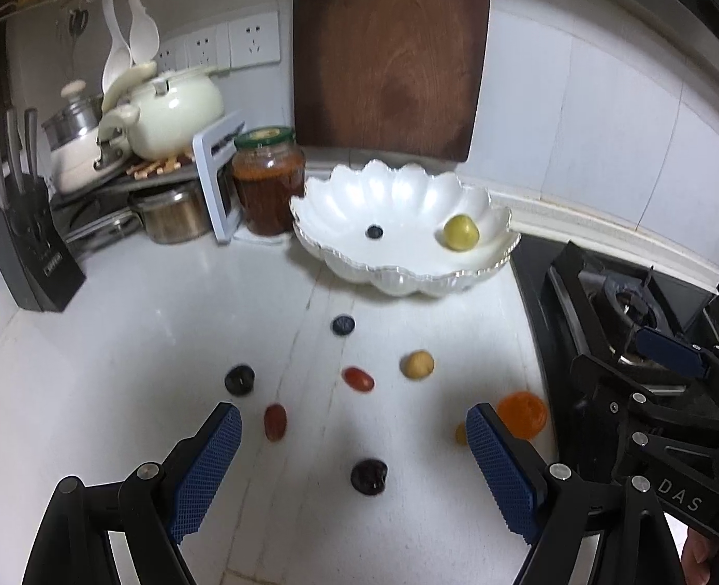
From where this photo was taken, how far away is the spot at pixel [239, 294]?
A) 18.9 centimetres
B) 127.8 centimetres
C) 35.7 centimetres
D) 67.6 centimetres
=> C)
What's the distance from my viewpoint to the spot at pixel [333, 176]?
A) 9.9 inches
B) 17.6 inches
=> B)
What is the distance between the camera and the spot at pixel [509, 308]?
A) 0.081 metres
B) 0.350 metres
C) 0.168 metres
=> B)
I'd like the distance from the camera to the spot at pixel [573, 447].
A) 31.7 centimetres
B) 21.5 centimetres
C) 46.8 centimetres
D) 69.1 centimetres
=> B)
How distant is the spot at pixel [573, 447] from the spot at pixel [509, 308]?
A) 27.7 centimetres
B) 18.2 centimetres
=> B)
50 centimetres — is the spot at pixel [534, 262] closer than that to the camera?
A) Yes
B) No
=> A)
